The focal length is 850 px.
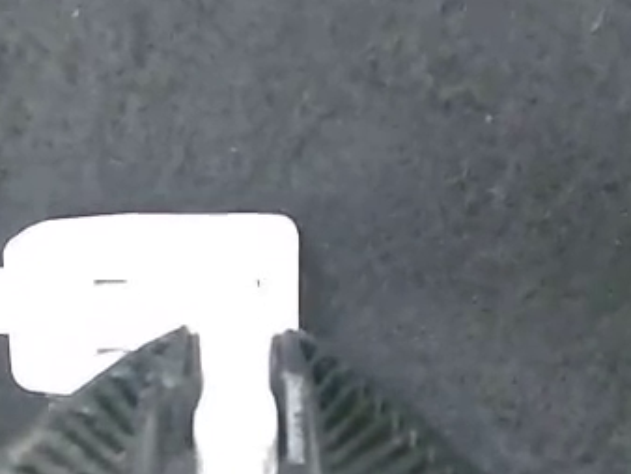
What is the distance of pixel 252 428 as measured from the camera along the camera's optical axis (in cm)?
11.7

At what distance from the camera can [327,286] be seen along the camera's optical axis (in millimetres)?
152

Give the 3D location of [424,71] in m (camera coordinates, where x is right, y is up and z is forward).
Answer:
(0.017, 0.026, 0.136)

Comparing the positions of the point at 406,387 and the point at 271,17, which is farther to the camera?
the point at 406,387

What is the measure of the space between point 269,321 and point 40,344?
38 mm

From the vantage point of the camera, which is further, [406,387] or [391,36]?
[406,387]

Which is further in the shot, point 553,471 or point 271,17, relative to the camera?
point 553,471

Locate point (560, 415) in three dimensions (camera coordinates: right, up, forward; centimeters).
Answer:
(4.6, -3.3, 16.2)

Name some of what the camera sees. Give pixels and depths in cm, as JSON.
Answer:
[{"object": "plug", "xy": [234, 446], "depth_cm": 11.5}, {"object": "white socket", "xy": [148, 284], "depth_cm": 12.8}]

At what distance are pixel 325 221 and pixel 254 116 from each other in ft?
0.072

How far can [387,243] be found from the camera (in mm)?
149

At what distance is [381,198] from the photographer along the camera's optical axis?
0.477 feet

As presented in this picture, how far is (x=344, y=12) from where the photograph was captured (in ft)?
0.437

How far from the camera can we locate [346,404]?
10.9 cm

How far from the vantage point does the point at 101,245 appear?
0.422 ft

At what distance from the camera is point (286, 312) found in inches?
5.10

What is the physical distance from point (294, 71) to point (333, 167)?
1.7 centimetres

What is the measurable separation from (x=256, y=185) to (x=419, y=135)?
0.029 meters
